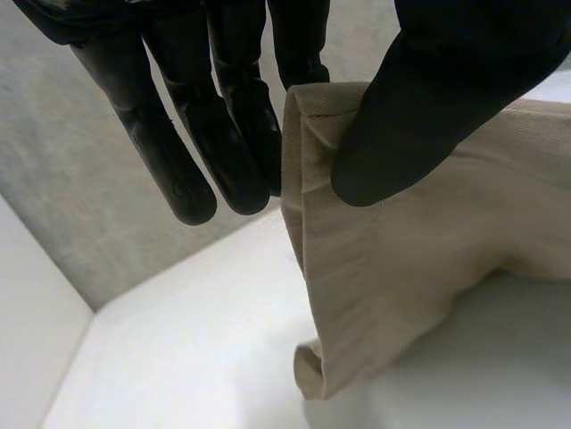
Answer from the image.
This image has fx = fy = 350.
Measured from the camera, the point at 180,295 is 68 centimeters away.
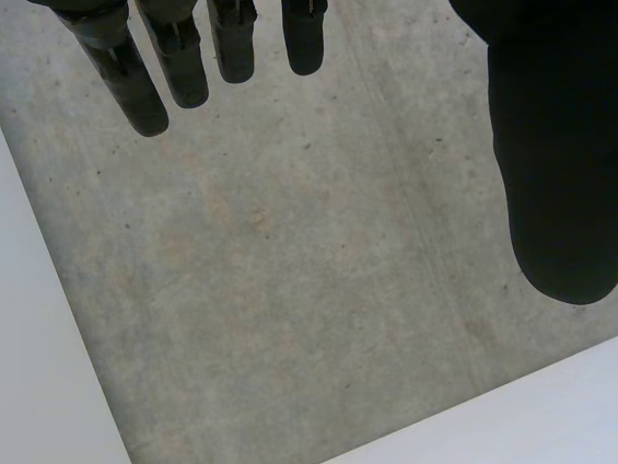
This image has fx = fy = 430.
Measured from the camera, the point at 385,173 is 71 centimeters away.
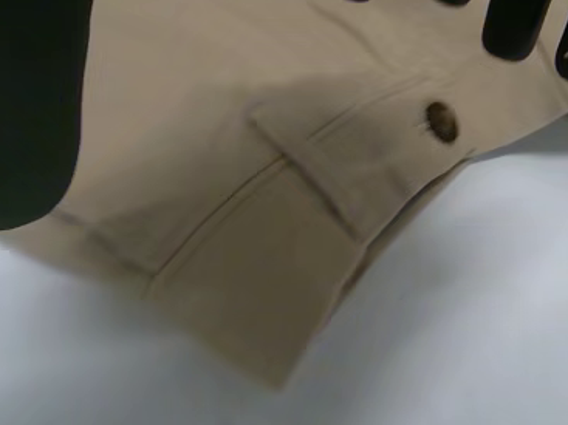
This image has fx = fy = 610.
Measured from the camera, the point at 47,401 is 21 centimeters away.
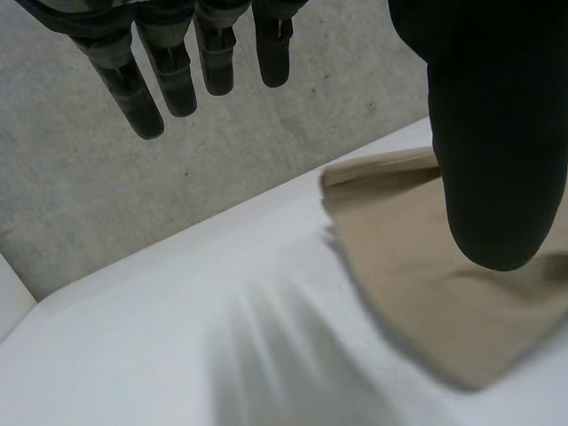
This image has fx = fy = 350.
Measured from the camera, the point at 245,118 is 76 centimeters away.
